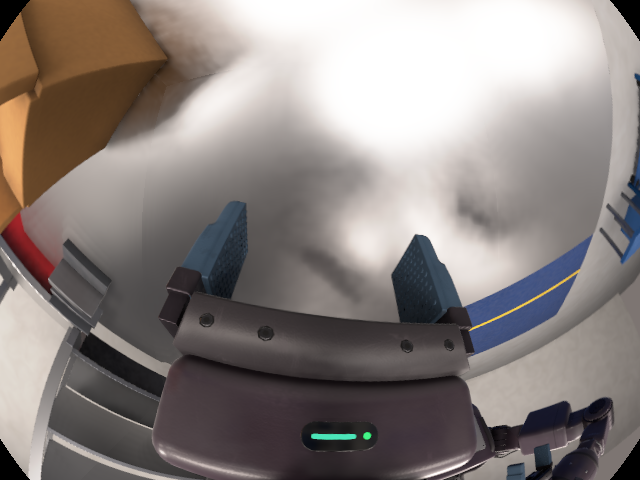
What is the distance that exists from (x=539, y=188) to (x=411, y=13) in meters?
0.248

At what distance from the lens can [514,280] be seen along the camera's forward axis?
0.302 m

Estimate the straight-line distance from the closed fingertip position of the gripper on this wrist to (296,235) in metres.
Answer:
0.130

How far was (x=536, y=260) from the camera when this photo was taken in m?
0.267

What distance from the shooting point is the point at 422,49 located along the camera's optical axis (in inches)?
4.80

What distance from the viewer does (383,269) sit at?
0.948 ft

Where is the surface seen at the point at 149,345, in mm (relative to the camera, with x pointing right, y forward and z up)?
(-731, 706, -452)

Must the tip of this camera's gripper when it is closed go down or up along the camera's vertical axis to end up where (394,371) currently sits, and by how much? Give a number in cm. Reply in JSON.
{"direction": "down", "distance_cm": 3.6}

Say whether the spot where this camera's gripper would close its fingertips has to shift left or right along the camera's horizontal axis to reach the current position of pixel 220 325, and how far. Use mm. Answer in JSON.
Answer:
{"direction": "left", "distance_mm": 33}

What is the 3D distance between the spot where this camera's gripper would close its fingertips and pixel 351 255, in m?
0.148

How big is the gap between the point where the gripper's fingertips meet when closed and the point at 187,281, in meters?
0.081

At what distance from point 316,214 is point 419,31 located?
7.96 inches

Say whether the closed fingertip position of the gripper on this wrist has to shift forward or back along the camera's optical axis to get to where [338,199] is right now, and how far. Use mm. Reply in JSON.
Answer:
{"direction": "forward", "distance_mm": 92}

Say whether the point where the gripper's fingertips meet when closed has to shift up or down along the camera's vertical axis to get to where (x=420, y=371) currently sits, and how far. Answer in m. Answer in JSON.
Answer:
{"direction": "down", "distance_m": 0.038}

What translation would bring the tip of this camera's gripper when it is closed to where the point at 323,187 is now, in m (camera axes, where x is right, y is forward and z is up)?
(-0.001, 0.084, 0.052)

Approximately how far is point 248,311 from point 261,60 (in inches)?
7.17

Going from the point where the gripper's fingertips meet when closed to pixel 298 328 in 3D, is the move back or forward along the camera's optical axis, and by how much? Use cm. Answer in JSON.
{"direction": "back", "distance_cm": 6.9}

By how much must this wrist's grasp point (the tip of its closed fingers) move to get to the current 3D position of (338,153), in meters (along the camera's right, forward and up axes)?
(0.012, 0.060, 0.079)

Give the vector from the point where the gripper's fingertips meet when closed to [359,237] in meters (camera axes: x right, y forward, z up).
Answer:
(0.040, 0.123, 0.005)

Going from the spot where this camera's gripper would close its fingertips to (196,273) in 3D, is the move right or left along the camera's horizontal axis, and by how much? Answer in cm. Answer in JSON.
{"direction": "left", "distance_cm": 5.0}
